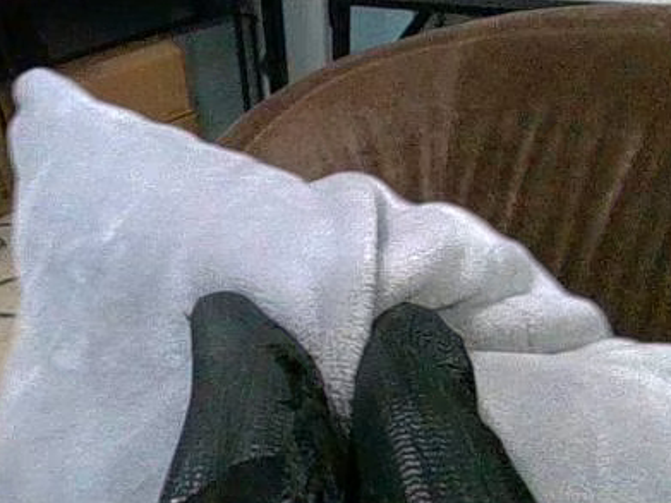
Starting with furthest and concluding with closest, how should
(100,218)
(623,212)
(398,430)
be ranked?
(623,212), (100,218), (398,430)

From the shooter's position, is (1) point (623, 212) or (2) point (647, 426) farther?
(1) point (623, 212)

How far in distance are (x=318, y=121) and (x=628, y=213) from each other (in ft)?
1.098

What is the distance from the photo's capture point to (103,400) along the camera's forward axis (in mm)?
115

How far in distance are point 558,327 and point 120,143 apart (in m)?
0.094

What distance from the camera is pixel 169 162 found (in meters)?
0.138

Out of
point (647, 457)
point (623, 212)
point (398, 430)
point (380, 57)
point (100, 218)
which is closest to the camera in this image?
point (398, 430)

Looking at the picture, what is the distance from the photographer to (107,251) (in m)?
0.125

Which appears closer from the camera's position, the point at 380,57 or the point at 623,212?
the point at 623,212

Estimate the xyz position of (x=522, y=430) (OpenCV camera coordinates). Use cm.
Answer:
(2.5, 2.5, 9.8)

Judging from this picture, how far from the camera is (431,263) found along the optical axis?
0.364 ft

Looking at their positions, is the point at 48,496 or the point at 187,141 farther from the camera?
the point at 187,141

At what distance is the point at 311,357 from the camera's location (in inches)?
3.27

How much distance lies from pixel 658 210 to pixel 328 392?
625mm

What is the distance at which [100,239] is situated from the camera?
0.417 ft

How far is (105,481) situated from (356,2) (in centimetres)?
104.2

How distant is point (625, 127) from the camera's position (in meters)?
0.668

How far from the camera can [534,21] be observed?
773mm

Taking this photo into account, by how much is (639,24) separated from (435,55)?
7.96 inches

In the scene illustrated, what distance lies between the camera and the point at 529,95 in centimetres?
73.2

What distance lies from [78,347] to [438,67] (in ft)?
2.360

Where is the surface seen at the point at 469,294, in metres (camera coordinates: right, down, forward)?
(0.022, 0.007, 0.118)

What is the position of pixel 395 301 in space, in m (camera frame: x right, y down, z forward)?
(0.008, 0.007, 0.099)
